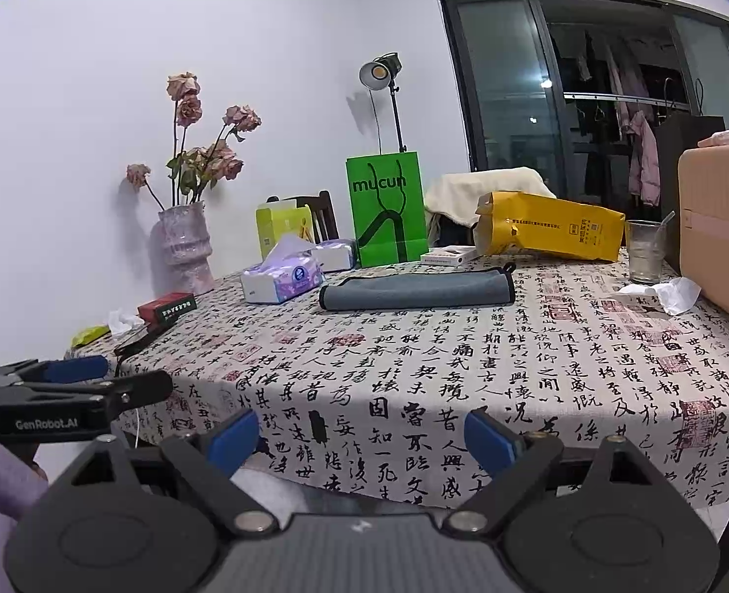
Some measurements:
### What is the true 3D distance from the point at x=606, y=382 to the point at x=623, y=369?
36 mm

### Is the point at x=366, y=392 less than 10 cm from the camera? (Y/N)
N.

